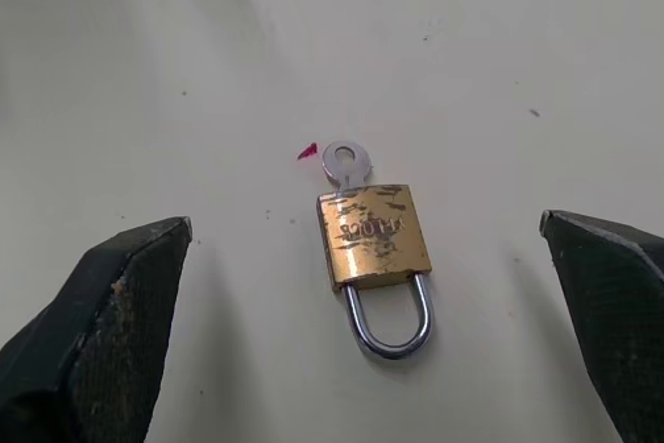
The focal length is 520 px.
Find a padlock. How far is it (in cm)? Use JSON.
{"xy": [376, 247], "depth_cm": 12.6}
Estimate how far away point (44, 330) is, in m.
0.06
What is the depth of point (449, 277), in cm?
13.5
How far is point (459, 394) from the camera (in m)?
0.12
